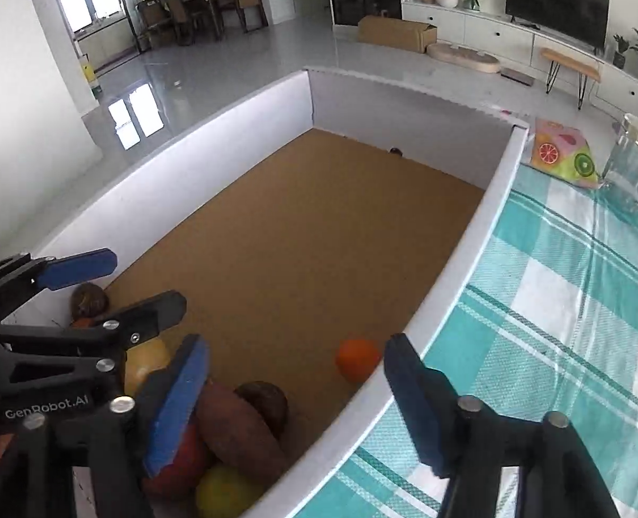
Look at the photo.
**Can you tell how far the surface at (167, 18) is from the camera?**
That's 320.0 cm.

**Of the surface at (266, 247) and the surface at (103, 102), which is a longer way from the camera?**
I think the surface at (103, 102).

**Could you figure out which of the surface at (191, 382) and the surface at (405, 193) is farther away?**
The surface at (405, 193) lies farther out.

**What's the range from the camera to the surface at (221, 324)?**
The camera is 27.1 cm from the surface at (221, 324).

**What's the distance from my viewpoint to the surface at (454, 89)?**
That's 167.6 cm.

